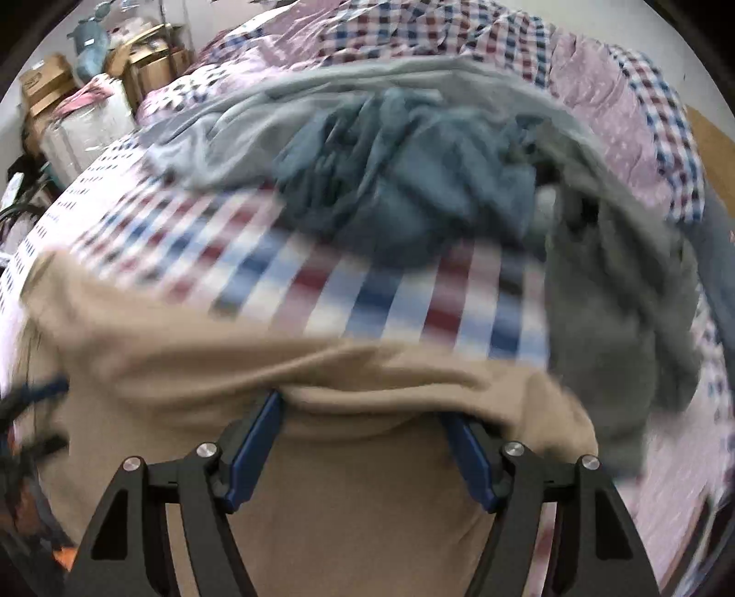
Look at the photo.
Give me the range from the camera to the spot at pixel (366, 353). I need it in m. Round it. 0.11m
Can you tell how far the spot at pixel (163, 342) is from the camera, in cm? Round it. 12cm
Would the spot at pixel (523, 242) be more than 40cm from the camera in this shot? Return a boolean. False
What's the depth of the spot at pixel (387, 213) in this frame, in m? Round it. 0.18m
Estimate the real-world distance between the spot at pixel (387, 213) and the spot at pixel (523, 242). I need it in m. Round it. 0.14m
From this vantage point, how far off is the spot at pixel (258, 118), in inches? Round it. 11in
